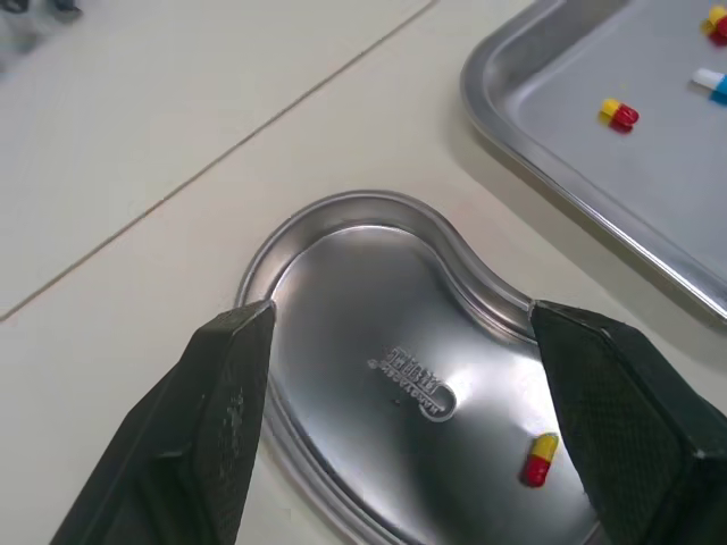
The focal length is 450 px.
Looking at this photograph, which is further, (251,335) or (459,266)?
(459,266)

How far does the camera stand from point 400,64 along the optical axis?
10.79 inches

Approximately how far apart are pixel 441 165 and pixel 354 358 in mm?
110

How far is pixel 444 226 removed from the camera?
0.19m

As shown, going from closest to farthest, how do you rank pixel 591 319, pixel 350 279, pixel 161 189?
pixel 591 319 → pixel 350 279 → pixel 161 189

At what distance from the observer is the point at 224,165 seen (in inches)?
10.41

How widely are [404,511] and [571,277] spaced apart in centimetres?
12.0

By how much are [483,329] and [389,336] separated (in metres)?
0.04

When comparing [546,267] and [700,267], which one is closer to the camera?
[700,267]

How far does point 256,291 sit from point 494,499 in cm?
13.0

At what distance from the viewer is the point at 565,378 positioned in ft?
0.28

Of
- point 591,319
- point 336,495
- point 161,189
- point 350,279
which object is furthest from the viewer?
point 161,189

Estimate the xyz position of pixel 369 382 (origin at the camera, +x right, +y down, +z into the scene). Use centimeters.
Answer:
(0.1, 4.7, 19.3)

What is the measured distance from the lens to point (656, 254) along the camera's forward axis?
17.0cm

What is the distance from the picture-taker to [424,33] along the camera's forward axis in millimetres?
283

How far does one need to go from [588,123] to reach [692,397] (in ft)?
0.68

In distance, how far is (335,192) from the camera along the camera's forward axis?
0.24m

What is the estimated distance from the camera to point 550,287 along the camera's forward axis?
0.20m

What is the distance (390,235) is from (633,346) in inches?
6.02

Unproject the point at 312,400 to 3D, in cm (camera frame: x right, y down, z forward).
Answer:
(-2.3, 5.5, 19.3)

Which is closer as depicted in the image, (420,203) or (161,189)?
(420,203)

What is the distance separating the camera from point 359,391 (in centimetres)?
19.2

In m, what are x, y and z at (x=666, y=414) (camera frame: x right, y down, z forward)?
(0.040, 0.019, 0.059)
